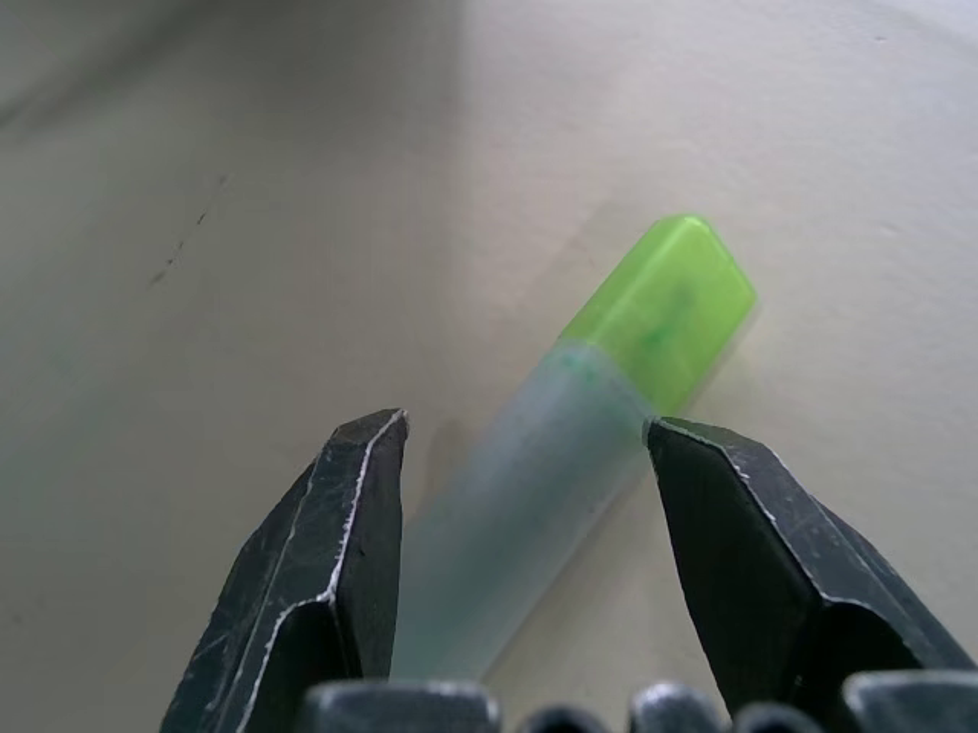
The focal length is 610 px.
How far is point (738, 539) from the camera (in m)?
0.070
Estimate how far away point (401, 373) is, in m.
0.126
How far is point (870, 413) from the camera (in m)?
0.120
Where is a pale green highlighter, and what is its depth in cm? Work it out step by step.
Pixel: (483, 550)
Edge pixels: (501, 410), (611, 498)
Span in pixels = √((611 - 501)² + (498 - 410)²) = 141 px
Actual span ≈ 2.6 cm
Distance from the camera = focal length × actual span / span in pixels = 610 × 2.6 / 141 = 11.2 cm
